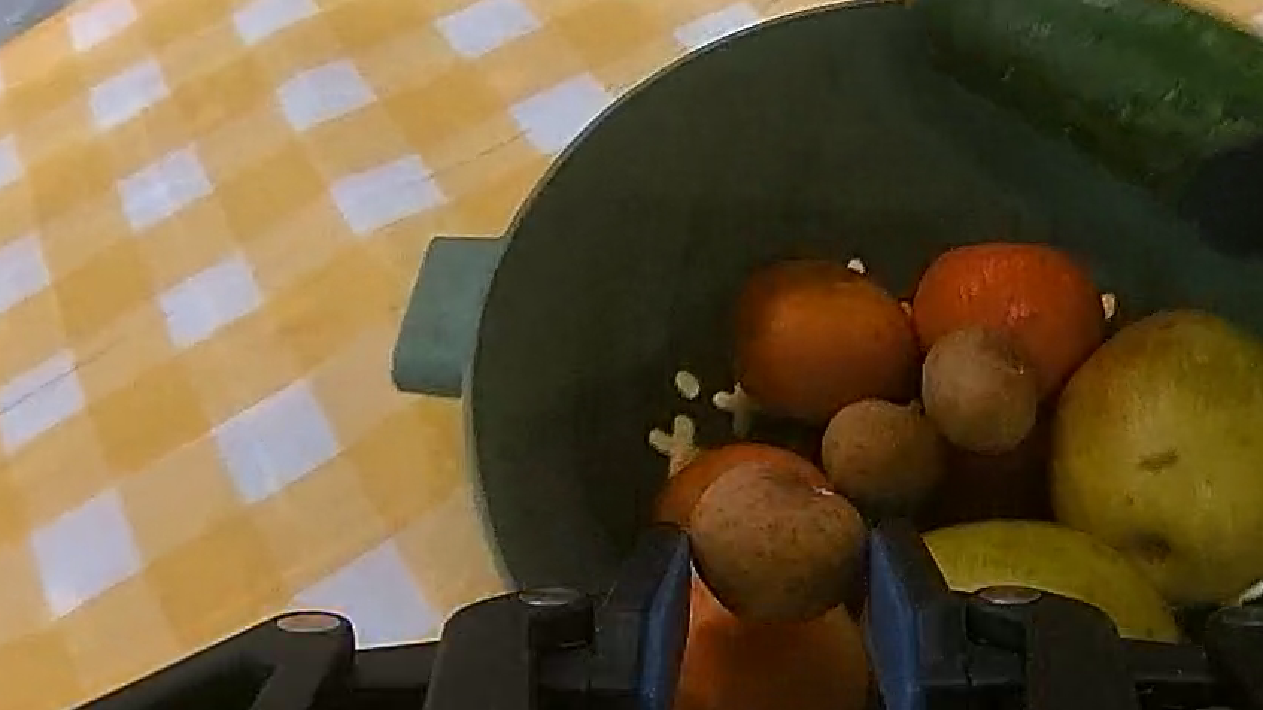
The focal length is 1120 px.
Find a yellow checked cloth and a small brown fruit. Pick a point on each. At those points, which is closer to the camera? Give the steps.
Yellow checked cloth: pixel (27, 404), depth ≈ 26.6 cm
Small brown fruit: pixel (980, 391), depth ≈ 22.6 cm
Depths: 22.6 < 26.6
Closer to the camera: small brown fruit
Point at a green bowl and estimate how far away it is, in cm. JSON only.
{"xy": [823, 134], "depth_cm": 26.2}
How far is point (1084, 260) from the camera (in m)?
0.279
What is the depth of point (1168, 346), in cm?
22.5
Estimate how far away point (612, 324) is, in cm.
23.6
